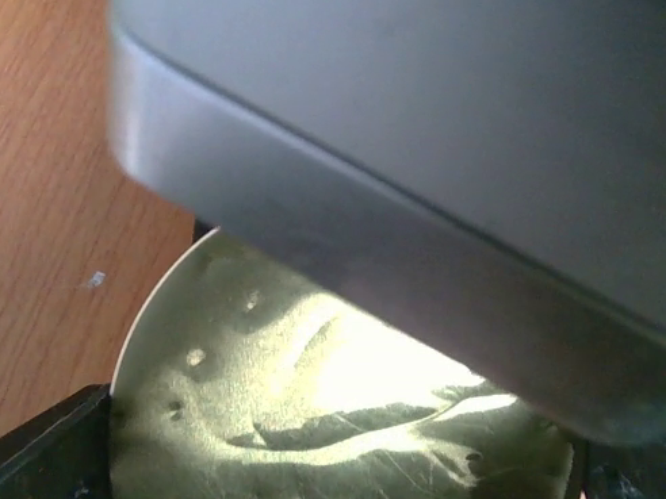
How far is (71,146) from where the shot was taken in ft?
0.55

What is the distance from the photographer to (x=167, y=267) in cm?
16.2

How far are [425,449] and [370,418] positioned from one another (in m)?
0.01

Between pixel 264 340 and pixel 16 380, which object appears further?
pixel 16 380

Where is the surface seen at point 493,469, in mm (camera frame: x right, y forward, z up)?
(27, 89, -37)

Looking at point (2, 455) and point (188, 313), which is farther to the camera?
point (188, 313)

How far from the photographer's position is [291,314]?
0.305ft

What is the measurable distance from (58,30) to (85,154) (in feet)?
0.14

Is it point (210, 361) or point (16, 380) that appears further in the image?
point (16, 380)

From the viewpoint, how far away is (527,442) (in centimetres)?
9.0

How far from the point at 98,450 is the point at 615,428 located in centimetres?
7.3

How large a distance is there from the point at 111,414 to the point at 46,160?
0.366 feet

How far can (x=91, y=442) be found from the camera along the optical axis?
8.0 cm

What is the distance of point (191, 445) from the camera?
0.09 m

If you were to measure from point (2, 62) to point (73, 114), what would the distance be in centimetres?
3.1

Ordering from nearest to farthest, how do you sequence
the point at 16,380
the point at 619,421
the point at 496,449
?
the point at 619,421 → the point at 496,449 → the point at 16,380

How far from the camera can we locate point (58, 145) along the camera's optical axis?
0.549ft

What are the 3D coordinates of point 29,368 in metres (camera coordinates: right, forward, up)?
(-0.091, 0.161, -0.035)

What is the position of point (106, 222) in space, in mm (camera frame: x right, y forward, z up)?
(-70, 164, 8)

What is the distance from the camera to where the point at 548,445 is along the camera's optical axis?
0.09 metres

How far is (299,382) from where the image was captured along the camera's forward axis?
0.299 ft

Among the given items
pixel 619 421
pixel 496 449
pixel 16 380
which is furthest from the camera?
pixel 16 380

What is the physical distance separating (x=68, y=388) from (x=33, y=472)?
0.336ft
